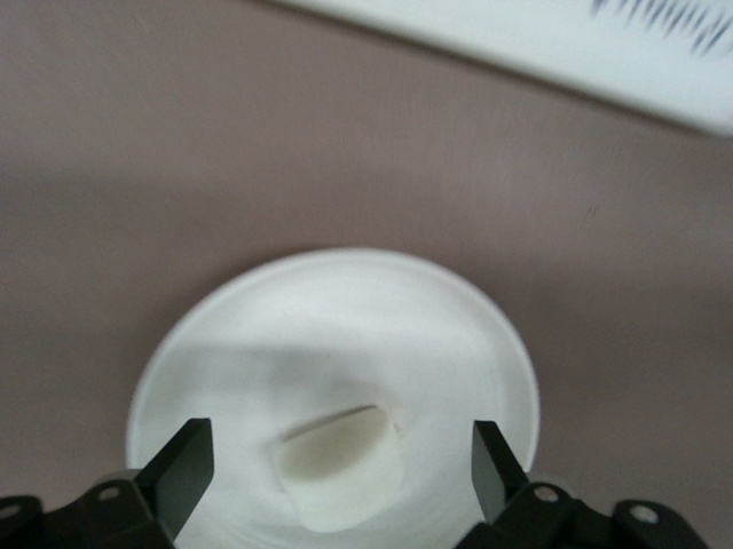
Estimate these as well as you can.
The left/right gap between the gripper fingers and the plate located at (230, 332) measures 5.2 cm to the left.
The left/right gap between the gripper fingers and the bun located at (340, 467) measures 0.4 cm to the left.
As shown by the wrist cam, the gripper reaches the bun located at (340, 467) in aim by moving down.
